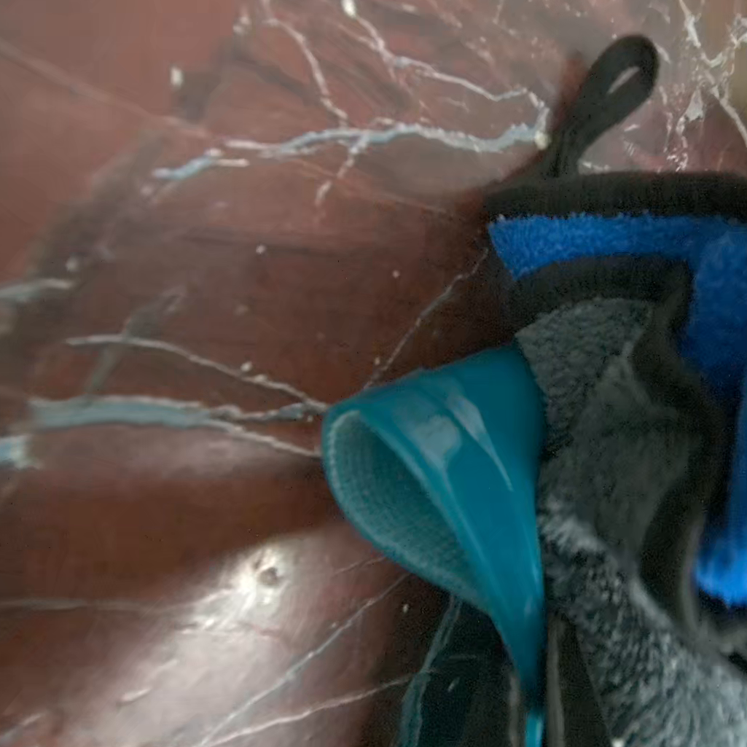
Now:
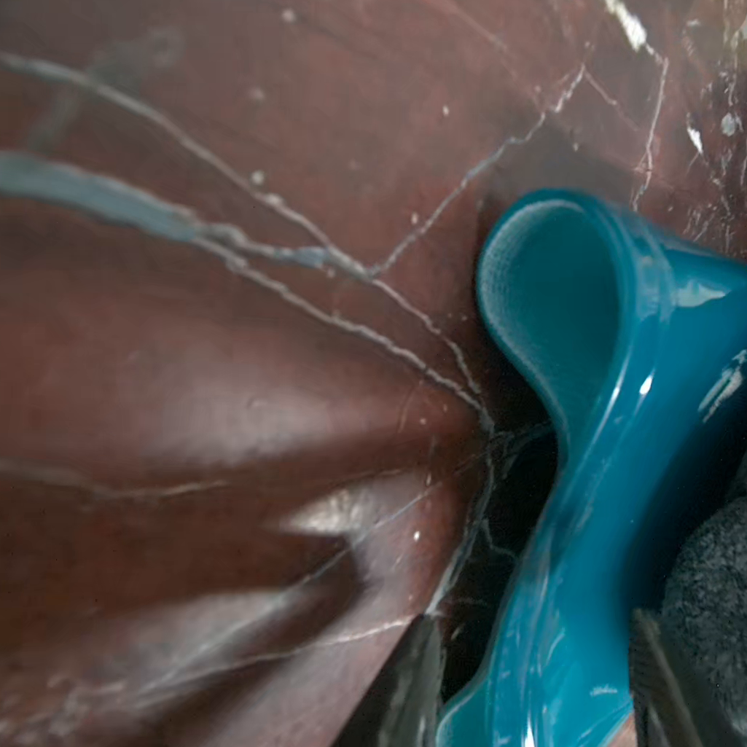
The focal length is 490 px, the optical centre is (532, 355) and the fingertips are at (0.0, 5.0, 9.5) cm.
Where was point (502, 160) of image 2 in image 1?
[451, 296]
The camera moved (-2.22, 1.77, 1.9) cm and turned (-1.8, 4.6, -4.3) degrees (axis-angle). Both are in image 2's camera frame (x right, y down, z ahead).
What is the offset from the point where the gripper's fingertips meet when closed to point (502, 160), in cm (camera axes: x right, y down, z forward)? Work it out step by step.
Same point in image 1: (451, 296)
Lens distortion: small
With the camera's turn undone = (451, 296) rotated by (1.8, -4.6, 4.3) degrees = (415, 272)
Disparity in y = 272 - 160 = 112 px
Pixels from centre = 272 - 355 = -83 px
Depth = (focal length · move down - pixels from centre · move ahead) / disparity = (490 · 1.77 - (-83) · 1.9) / 112 = (867.3 - (-157.7)) / 112 = 1025 / 112 = 9.2 cm
Right of the camera ≈ -0.6 cm
Down from the camera ≈ -3.4 cm
From the fingertips = (right, down, depth) - fingertips = (-0.6, -3.4, 9.2) - (0.0, 5.0, 9.5) = (-0.6, -8.4, -0.3) cm
Between the fingers? no
